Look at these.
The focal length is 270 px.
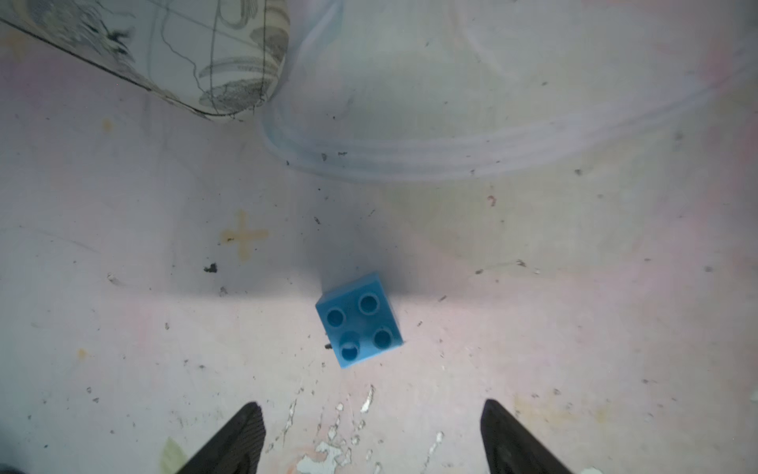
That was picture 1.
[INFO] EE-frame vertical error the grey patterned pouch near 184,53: Up by 11 centimetres
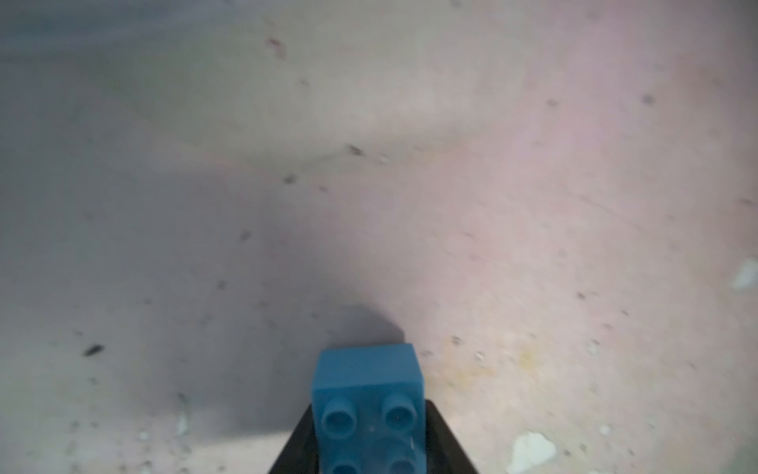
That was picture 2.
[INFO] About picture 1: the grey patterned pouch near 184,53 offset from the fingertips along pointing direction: 6 centimetres
